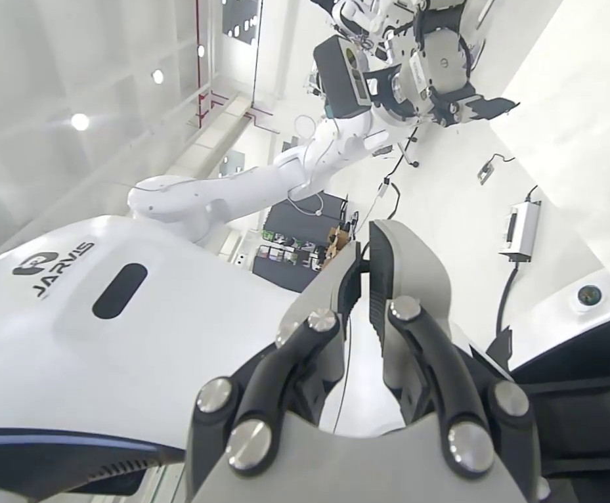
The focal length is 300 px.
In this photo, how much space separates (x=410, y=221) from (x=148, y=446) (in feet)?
8.650

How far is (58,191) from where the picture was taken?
16.728ft

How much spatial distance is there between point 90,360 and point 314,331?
313 millimetres

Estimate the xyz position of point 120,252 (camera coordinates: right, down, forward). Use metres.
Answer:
(-0.203, -0.001, 0.387)

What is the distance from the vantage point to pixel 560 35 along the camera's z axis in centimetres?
43.1

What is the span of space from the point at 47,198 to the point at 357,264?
6.102m

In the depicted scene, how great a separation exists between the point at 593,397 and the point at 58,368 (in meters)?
0.868

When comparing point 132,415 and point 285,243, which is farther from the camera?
point 285,243

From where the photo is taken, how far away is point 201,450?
2.70 inches

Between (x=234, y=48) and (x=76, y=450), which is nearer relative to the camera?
(x=76, y=450)

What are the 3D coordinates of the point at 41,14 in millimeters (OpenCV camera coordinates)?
(-3099, -2888, 4130)

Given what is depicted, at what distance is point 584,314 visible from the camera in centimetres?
54.6

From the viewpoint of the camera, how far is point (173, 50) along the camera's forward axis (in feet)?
19.532

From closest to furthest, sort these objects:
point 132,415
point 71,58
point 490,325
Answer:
point 132,415 < point 490,325 < point 71,58

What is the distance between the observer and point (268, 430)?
0.063 metres

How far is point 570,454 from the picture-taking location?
0.504 metres

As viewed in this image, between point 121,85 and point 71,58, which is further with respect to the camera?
point 121,85

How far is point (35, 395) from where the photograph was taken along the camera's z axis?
308 millimetres

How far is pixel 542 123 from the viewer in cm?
43.0

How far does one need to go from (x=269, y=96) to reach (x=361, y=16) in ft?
17.565

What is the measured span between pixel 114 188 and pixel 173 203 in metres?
6.034

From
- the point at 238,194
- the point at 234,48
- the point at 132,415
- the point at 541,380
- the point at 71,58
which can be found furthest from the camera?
the point at 234,48

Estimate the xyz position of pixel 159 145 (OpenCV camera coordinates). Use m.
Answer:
(-2.691, -2.084, 6.274)
